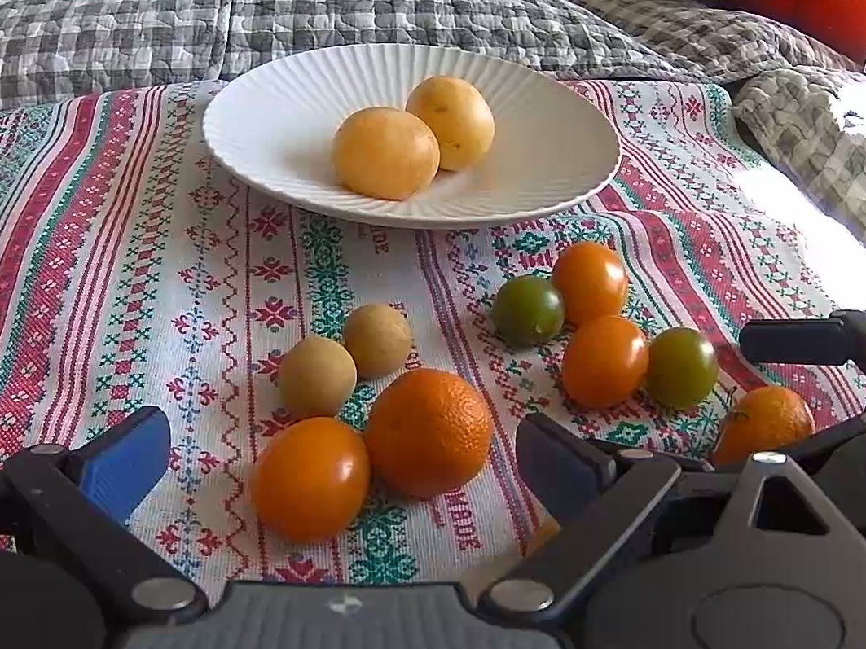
### Could you tell me the width of the smooth orange tomato at pixel (310, 478)?
Approximately 1.2 inches

### If I'm looking through this camera, how far away is the white plate at pixel (279, 103)?
Approximately 13.1 inches

### Quick one: depth of the patterned tablecloth at pixel (52, 242)?
Approximately 10.3 inches

### How far is the smooth orange tomato at pixel (310, 478) from where the picture was taken?
Approximately 6.1 inches

